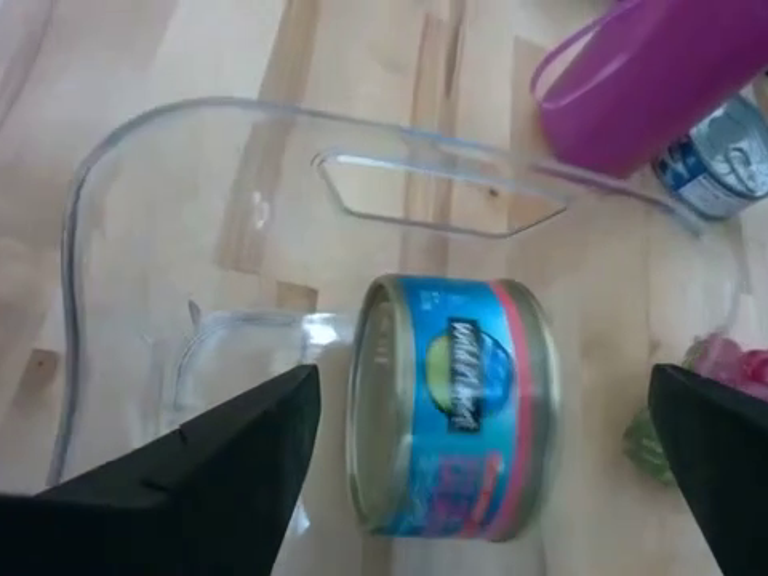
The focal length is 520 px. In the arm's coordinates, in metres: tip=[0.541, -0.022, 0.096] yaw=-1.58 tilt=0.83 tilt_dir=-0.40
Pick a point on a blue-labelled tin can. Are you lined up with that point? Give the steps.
Blue-labelled tin can: pixel (455, 405)
Going straight down, the gripper lands at: (447, 403)
Offset right in the picture ≈ 0.002 m
Offset up in the picture ≈ 0.000 m
Picture right, in the arm's axes = (cos(yaw), sin(yaw)) = (cos(-1.58), sin(-1.58)) = (-0.009, -1.000)
Picture up, in the arm's axes = (-sin(yaw), cos(yaw)) = (1.000, -0.009)
Move = offset right * picture right + offset up * picture up = 0.002 * (-0.009, -1.000) + 0.000 * (1.000, -0.009) = (0.000, -0.002) m
Goal = tip + move = (0.541, -0.022) + (0.000, -0.002) = (0.541, -0.024) m
Length of the move = sqrt(0.000^2 + (-0.002)^2) = 0.002 m
Lined up (within 0.02 m)? 0.002 < 0.02, so yes
